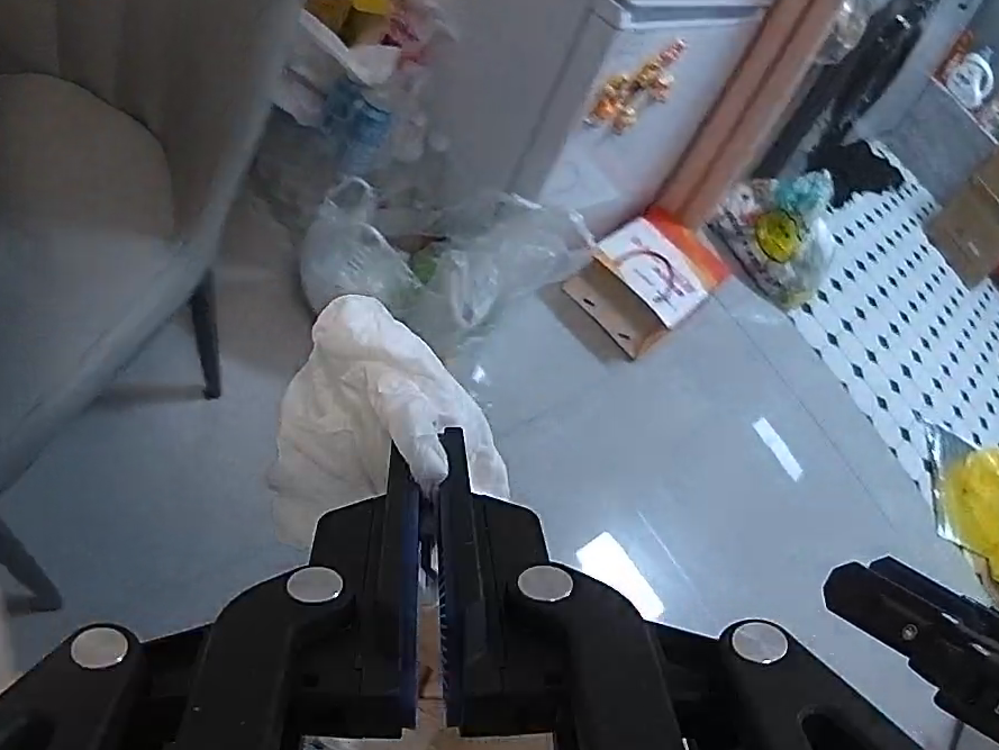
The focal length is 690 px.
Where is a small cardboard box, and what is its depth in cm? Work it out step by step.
Pixel: (647, 273)
Edge pixels: (608, 238), (686, 317)
Span in pixels = √((686 − 608)² + (317 − 238)²) = 111 px
Physical span ≈ 20.2 cm
Distance from the camera = focal length × physical span / span in pixels = 690 × 20.2 / 111 = 125.6 cm
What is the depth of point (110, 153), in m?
0.601
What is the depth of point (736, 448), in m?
1.147
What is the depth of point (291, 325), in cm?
106.1
